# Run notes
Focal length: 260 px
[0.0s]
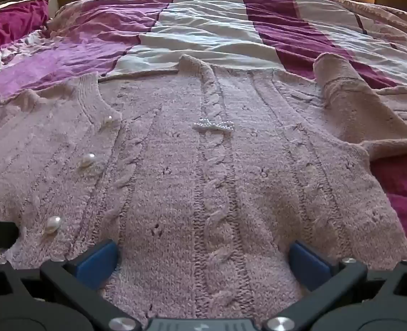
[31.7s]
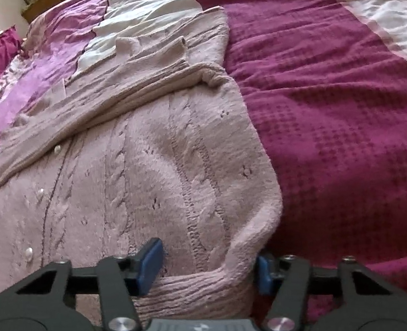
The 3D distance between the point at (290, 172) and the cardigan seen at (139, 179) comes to 11.2 centimeters.
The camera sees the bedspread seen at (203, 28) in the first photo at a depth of 63.4 centimeters.
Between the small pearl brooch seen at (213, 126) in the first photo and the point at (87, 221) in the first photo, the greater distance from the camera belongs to the small pearl brooch seen at (213, 126) in the first photo.
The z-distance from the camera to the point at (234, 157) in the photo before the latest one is 19.4 centimeters.
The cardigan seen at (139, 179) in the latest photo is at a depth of 20.2 centimeters.
